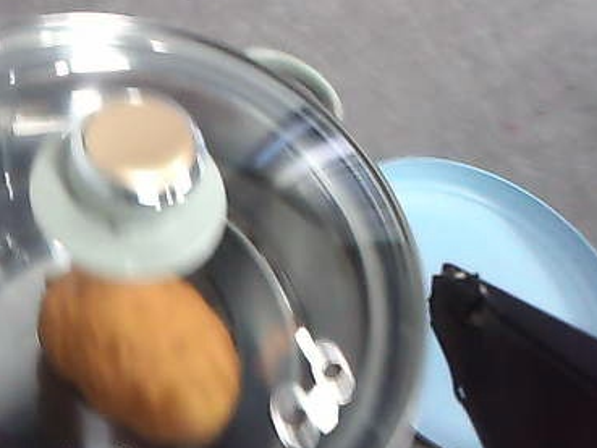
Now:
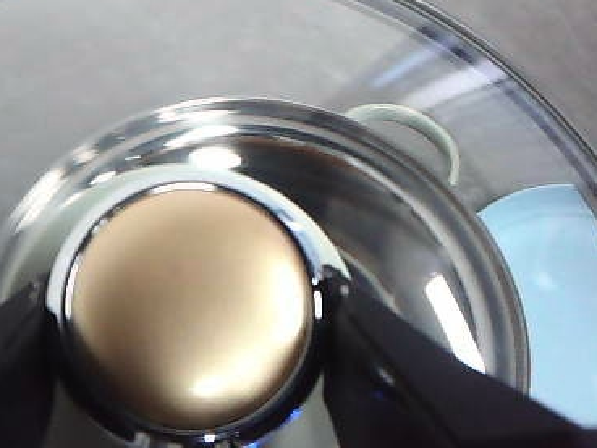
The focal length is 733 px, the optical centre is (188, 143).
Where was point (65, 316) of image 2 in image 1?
moved
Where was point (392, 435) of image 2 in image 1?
on the gripper
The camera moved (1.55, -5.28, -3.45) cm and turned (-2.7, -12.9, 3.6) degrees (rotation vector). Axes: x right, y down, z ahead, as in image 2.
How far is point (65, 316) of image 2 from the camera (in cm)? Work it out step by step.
Same point in image 1: it moved, so can't triangulate
Estimated depth: about 11.0 cm
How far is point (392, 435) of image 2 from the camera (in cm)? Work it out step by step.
Same point in image 1: it moves with the camera, so can't triangulate
Estimated depth: about 9.2 cm
